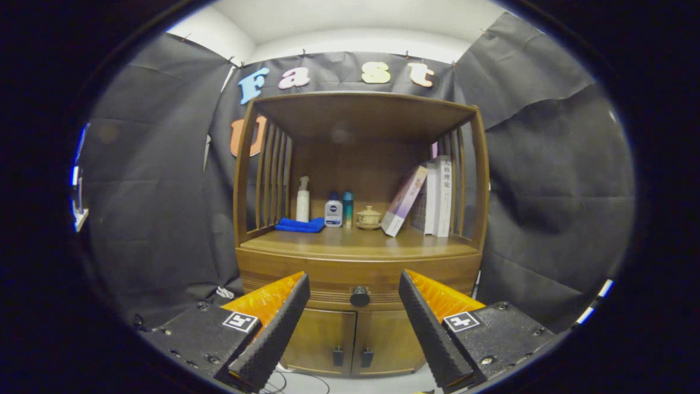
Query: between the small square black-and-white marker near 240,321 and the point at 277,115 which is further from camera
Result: The point at 277,115 is farther.
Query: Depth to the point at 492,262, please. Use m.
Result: 0.750 m.
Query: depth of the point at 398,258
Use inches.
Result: 13.7 in.
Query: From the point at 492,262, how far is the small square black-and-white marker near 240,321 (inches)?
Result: About 44.4 in apart.
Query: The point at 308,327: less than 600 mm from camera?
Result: Yep
